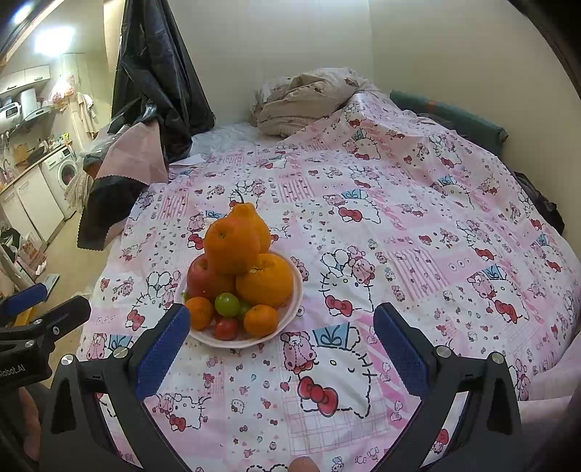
farthest of the tangerine seen at column 261, row 320 and the plate	the plate
farther from lens, the green tomato seen at column 227, row 304 or the bedspread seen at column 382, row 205	the bedspread
